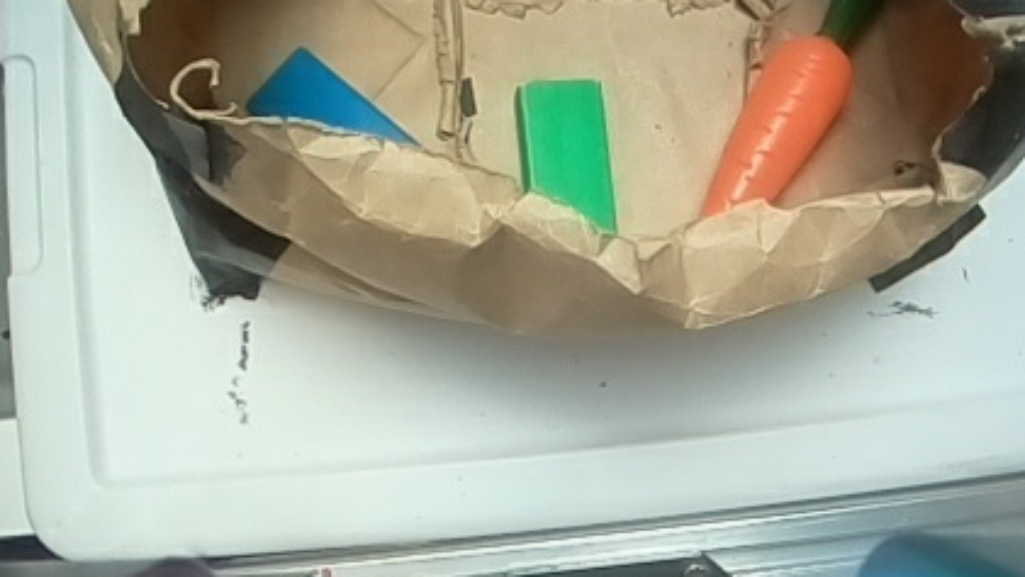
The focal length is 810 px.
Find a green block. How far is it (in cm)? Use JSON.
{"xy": [563, 130], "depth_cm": 28.2}
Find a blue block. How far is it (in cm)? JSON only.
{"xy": [303, 88], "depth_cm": 27.9}
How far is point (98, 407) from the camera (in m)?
0.290
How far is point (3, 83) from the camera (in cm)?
29.9
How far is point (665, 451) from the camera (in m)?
0.290
